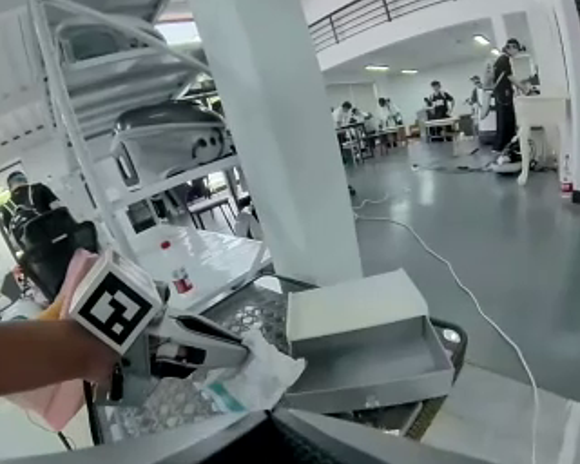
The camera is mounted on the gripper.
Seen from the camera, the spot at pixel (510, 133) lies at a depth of 3.0 meters.
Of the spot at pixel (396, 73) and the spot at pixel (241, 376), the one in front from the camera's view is the spot at pixel (241, 376).
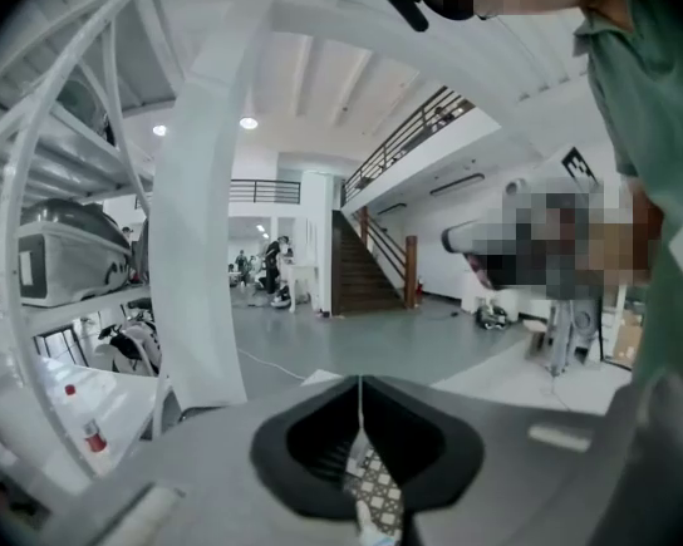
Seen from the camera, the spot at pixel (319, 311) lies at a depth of 2.9 meters.
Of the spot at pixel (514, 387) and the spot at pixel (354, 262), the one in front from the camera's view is the spot at pixel (514, 387).
